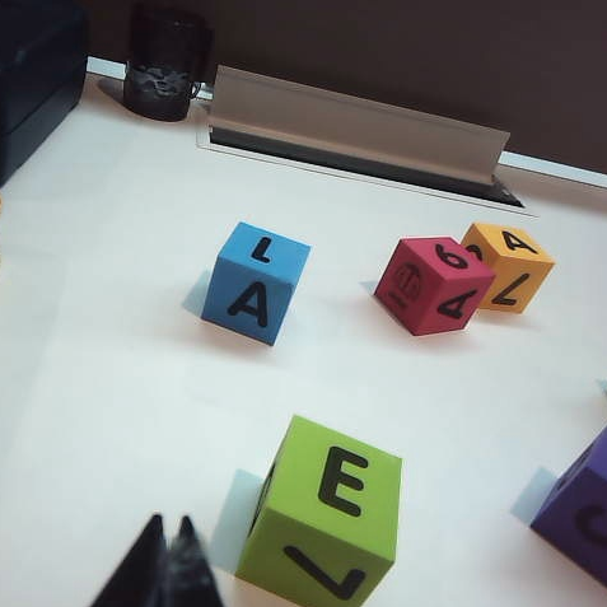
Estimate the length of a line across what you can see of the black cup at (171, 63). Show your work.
Physical size ≈ 8.5 cm
Edges: (129, 59), (206, 68)
Apparent size = √((206 − 129)² + (68 − 59)²) = 78 px
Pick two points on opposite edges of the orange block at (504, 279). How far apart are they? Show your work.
Physical size ≈ 7.1 cm
Edges: (500, 311), (511, 226)
Apparent size = √((511 − 500)² + (311 − 226)²) = 86 px
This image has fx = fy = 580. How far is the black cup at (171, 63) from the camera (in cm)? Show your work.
Depth = focal length × physical size ÷ apparent size = 580 × 8.5 ÷ 78 = 63.2 cm
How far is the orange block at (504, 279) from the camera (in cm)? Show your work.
Depth = focal length × physical size ÷ apparent size = 580 × 7.1 ÷ 86 = 47.9 cm
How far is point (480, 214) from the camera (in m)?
0.631
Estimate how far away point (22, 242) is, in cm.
39.6
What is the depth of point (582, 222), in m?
0.686
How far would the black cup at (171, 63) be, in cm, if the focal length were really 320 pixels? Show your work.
Depth = focal length × physical size ÷ apparent size = 320 × 8.5 ÷ 78 = 34.9 cm
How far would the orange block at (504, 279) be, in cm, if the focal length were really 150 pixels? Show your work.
Depth = focal length × physical size ÷ apparent size = 150 × 7.1 ÷ 86 = 12.4 cm
